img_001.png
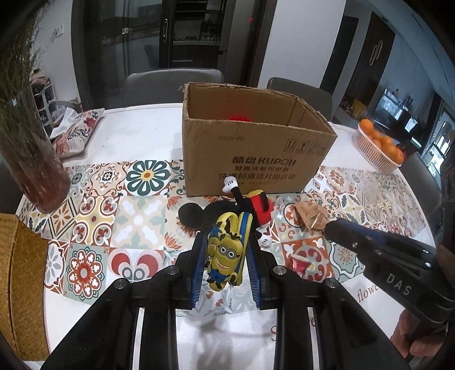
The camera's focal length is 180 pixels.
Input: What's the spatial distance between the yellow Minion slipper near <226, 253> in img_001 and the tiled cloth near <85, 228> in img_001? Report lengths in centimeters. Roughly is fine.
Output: Around 28 centimetres.
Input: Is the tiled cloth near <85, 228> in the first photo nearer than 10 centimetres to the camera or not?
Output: no
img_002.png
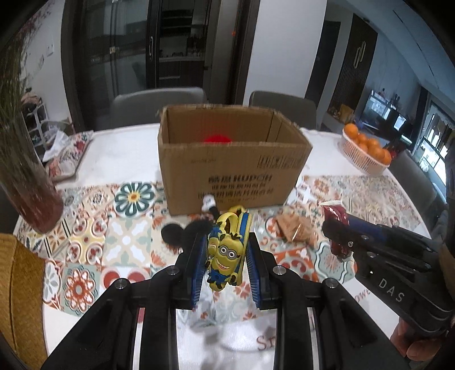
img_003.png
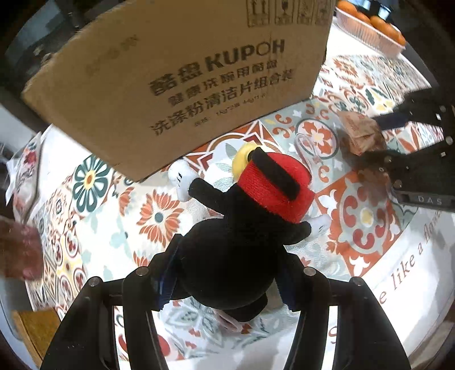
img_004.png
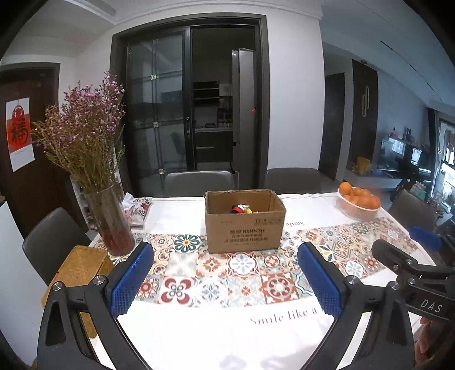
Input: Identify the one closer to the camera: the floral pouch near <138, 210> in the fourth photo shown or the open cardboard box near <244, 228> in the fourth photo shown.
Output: The nearer one is the open cardboard box.
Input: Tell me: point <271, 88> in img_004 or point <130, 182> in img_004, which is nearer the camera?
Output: Closer: point <271, 88> in img_004
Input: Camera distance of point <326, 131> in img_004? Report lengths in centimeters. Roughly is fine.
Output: The camera is 294 centimetres from point <326, 131> in img_004.
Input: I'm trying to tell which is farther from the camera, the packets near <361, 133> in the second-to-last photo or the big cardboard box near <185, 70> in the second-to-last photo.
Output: That would be the packets.
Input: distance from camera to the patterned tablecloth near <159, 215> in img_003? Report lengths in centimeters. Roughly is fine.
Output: Close to 16 centimetres.
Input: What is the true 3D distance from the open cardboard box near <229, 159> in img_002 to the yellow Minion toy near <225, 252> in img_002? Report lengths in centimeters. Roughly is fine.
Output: Roughly 16 centimetres.
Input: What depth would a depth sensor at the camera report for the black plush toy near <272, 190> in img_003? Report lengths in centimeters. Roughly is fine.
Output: That's 8 centimetres.
